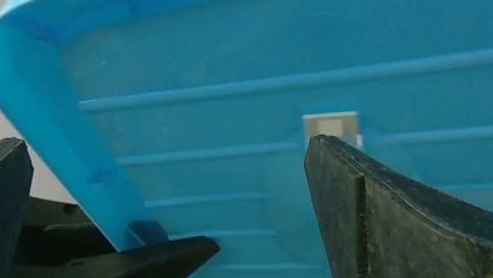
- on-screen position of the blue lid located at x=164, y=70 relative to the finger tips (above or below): above
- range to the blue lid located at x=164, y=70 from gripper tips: 4.9 centimeters
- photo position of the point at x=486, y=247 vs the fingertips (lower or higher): lower
